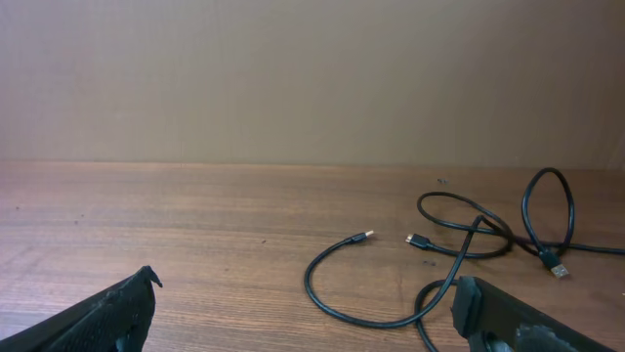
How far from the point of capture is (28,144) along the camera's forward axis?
2.283ft

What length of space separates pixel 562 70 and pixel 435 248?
0.399m

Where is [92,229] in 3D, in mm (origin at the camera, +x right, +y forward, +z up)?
(-314, 454, -78)

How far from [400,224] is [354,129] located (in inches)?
8.98

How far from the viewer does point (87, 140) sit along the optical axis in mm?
676

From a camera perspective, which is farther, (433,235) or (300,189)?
(300,189)

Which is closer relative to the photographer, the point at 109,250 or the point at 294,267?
the point at 294,267

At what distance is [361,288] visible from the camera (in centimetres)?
34.0

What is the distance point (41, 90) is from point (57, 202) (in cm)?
27.2

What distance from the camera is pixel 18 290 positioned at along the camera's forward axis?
0.351 metres

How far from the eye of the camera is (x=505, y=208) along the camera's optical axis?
1.556ft

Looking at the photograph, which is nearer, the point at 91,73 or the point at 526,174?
the point at 526,174

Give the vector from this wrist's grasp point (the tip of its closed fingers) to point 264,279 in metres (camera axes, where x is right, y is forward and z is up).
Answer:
(-0.051, 0.263, -0.082)

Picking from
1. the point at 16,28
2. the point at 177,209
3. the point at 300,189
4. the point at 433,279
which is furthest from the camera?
the point at 16,28

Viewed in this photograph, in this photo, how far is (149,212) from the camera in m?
0.491

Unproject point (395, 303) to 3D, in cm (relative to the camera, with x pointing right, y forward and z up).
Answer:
(8.7, 32.1, -13.0)

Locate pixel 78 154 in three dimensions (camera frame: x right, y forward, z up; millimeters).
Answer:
(-510, 695, 47)

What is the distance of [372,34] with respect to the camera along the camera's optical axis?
1.742 feet

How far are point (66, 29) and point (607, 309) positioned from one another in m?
0.884

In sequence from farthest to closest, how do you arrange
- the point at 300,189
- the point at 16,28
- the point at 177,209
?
the point at 16,28 > the point at 300,189 > the point at 177,209

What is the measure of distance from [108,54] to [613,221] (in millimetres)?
867

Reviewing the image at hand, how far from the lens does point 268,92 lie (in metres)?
0.593

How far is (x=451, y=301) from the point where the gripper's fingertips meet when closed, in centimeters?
28.3

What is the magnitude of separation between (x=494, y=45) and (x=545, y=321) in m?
0.574

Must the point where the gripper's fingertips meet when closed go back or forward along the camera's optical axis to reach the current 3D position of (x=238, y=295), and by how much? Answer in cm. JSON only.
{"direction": "forward", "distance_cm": 24.1}

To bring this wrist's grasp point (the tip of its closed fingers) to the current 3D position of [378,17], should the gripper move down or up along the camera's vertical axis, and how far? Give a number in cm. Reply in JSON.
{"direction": "up", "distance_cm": 29.5}

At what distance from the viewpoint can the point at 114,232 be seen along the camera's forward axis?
0.447 m
